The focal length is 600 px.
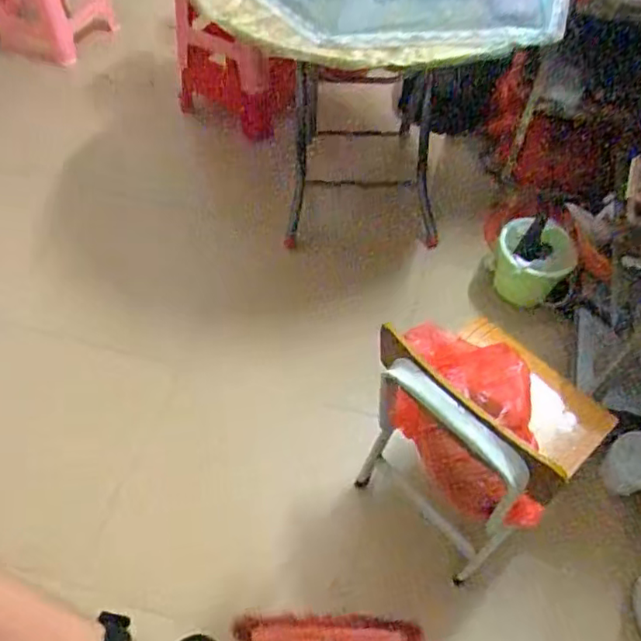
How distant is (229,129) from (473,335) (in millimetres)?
1187

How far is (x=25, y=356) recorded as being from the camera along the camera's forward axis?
1768mm

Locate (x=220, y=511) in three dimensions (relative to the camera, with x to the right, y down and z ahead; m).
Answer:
(-0.269, 0.512, 1.594)

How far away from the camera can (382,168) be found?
2.11 m

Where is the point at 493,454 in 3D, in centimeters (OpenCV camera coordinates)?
(24.7, 19.1, 84.8)

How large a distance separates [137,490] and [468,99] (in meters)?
1.53

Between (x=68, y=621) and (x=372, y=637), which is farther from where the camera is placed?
(x=372, y=637)

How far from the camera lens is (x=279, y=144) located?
2.08m

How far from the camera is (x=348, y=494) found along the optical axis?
1513 mm

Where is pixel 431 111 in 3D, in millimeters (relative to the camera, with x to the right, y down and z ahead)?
(358, -677, 1928)

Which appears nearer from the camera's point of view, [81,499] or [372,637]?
[372,637]

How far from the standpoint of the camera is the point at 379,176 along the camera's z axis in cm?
214.8

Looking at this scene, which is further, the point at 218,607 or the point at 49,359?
the point at 49,359

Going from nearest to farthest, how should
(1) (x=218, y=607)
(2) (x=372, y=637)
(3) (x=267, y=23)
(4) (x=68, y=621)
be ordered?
(4) (x=68, y=621) → (2) (x=372, y=637) → (3) (x=267, y=23) → (1) (x=218, y=607)

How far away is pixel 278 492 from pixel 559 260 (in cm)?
101.6

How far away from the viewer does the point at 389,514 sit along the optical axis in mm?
1460

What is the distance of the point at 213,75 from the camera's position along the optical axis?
192.6 cm

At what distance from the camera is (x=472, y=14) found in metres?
1.62

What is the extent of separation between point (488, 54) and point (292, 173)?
1010 mm

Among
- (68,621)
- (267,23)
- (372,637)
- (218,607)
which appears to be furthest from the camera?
(218,607)

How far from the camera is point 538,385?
1.24 metres

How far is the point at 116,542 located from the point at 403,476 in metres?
0.77

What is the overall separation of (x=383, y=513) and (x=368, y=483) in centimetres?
8.5
